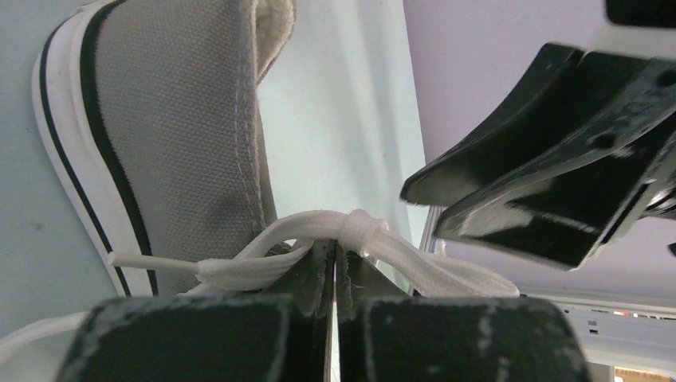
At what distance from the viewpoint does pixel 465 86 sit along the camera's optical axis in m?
0.58

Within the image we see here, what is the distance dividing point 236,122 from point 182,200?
2.4cm

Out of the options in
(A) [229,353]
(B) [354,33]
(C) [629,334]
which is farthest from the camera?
(C) [629,334]

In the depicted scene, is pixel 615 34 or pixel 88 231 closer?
pixel 88 231

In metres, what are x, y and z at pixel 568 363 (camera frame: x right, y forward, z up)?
(0.020, 0.030, -0.015)

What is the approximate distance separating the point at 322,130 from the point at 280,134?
56 millimetres

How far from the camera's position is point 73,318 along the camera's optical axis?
102 mm

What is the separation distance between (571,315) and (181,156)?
0.48 m

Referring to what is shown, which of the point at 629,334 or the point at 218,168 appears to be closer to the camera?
the point at 218,168

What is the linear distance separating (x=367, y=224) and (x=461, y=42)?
0.54 meters

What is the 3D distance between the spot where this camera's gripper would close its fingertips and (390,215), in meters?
0.27

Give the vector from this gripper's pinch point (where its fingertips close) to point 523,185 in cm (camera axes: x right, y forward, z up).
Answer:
(8.3, 0.1, 2.1)

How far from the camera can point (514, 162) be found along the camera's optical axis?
19.4 cm

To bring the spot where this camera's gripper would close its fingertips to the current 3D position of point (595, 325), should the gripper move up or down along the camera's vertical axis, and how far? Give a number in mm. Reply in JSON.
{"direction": "down", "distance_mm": 139}

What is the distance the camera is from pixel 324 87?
0.26 m

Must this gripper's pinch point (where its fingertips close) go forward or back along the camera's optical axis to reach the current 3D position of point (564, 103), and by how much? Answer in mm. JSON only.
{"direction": "forward", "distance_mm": 36}

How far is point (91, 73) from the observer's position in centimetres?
8.4

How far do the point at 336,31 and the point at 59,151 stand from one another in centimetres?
23.4

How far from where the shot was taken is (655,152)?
0.14 meters

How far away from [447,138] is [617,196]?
505mm

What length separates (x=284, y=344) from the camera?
1.32 inches

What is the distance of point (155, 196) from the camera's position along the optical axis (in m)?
0.09

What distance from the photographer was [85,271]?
0.11 metres

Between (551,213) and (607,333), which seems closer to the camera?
(551,213)

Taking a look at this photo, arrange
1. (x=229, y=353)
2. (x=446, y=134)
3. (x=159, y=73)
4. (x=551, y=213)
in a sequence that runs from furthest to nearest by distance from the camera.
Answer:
(x=446, y=134) → (x=551, y=213) → (x=159, y=73) → (x=229, y=353)

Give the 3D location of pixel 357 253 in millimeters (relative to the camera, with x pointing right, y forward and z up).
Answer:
(5, 108, -19)

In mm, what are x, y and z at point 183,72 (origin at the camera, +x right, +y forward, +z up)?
(-37, 80, 28)
